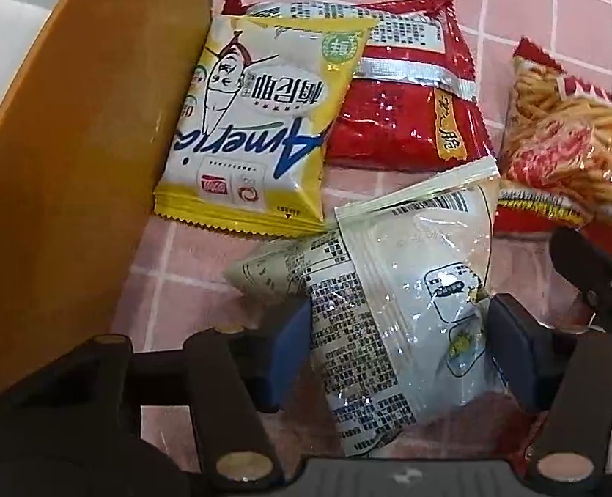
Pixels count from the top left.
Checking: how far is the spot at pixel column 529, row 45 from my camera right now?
21.3 centimeters
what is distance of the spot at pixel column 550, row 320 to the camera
20.9 centimeters
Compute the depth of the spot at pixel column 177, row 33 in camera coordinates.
16.9 centimeters
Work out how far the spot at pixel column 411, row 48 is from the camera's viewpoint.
20.8 centimeters
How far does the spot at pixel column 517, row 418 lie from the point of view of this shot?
19.7 centimeters
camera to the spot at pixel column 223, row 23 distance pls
19.7 centimeters
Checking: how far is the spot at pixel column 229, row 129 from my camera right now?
19.0 centimeters
